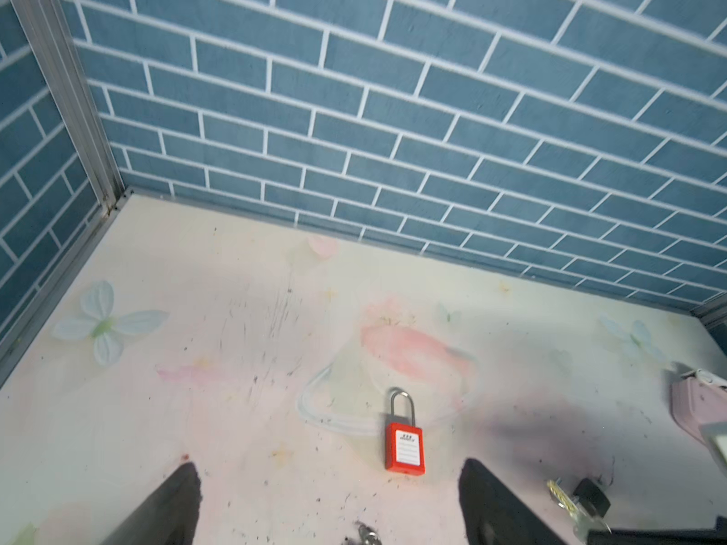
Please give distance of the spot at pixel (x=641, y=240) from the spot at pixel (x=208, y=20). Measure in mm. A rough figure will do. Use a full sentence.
From the spot at pixel (x=641, y=240) to the spot at pixel (x=208, y=20) it is 742 mm.
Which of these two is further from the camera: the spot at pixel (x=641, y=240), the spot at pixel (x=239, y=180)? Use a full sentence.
Out of the spot at pixel (x=641, y=240) and the spot at pixel (x=239, y=180), the one further from the camera is the spot at pixel (x=641, y=240).
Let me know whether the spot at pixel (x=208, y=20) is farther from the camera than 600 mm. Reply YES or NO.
NO
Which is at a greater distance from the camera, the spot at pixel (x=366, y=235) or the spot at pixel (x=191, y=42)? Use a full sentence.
Between the spot at pixel (x=366, y=235) and the spot at pixel (x=191, y=42), the greater distance from the camera belongs to the spot at pixel (x=366, y=235).
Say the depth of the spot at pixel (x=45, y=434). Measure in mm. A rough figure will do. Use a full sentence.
Measured from the camera, the spot at pixel (x=45, y=434) is 250 mm away.
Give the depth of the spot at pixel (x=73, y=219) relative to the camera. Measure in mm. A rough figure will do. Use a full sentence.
Seen from the camera, the spot at pixel (x=73, y=219) lies at a depth of 420 mm.
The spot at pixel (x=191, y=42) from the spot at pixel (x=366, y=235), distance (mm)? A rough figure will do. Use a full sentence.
From the spot at pixel (x=191, y=42) to the spot at pixel (x=366, y=235) it is 365 mm.
